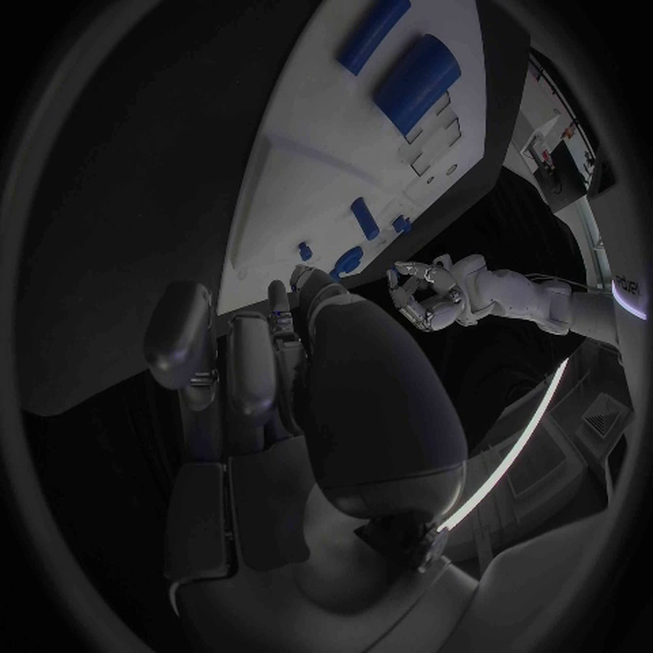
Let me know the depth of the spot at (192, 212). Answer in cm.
Estimated at 10.3 centimeters.
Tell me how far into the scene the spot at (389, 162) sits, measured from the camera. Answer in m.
I'd estimate 0.159 meters.
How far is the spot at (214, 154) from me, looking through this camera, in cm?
About 8.1 centimeters.
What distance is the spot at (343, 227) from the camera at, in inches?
The camera is 8.2 inches from the spot at (343, 227).
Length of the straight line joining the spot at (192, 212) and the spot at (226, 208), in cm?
I'd say 2.7 centimeters.
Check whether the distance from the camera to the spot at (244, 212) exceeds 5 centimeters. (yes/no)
yes
